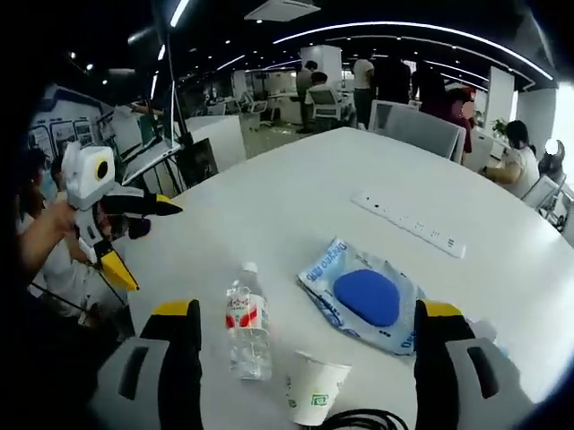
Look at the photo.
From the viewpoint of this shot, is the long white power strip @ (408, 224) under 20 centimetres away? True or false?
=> false
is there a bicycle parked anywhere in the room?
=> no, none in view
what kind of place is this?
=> an open office
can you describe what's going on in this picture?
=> a pale table holds a clear bottle with a red and white label, a paper cup, a blue item on a printed wipes-style packet, a white power strip and some black cable. gripper jaws with yellow tips show at the bottom, and someone on the left is holding another yellow-tipped gripper. people and chairs fill the room behind.
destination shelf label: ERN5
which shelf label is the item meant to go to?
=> it's meant to go to the shelf labelled ERN5.
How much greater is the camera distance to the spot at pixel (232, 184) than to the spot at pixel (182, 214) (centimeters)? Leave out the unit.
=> 9.4
